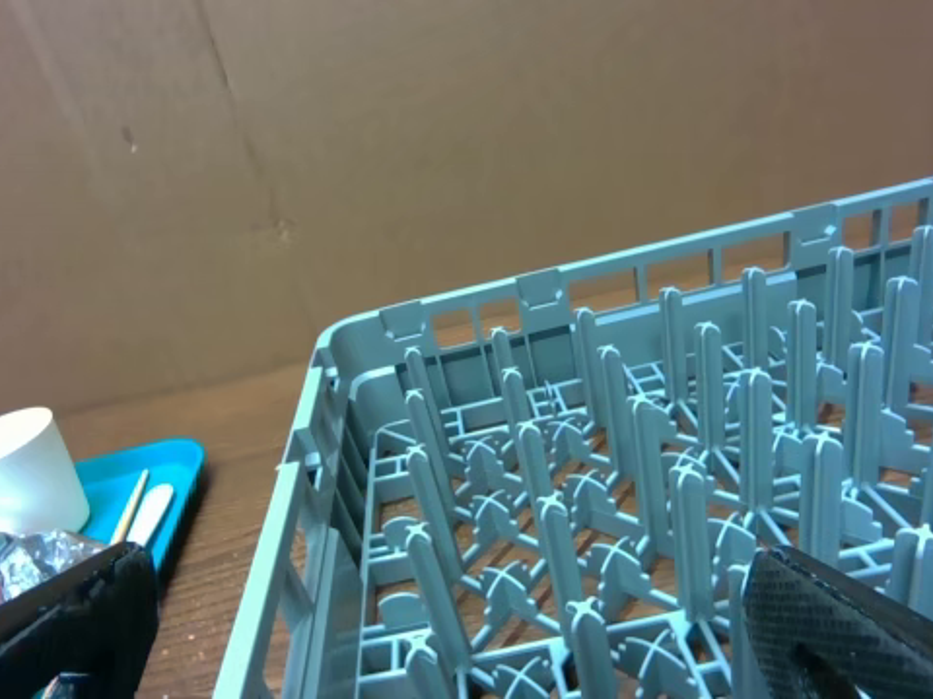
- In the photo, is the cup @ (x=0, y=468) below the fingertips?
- no
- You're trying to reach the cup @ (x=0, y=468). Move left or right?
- left
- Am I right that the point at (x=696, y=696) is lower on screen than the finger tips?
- yes
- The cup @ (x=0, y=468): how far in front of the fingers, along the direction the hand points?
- 248 mm
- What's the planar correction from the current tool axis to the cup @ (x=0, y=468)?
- 282 mm to the left and 159 mm down
